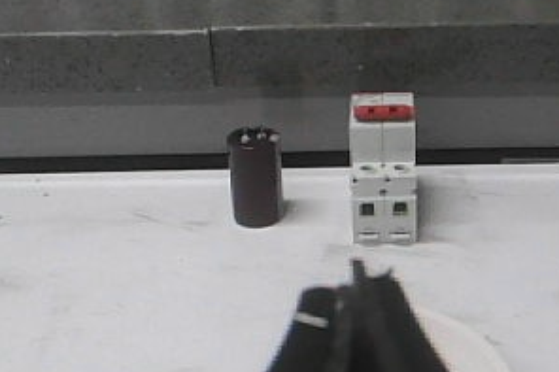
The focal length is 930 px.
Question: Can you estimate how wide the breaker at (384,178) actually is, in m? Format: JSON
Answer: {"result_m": 0.03}

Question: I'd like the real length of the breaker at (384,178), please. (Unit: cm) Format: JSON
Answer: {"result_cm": 8}

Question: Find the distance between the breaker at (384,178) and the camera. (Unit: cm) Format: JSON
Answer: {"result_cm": 49}

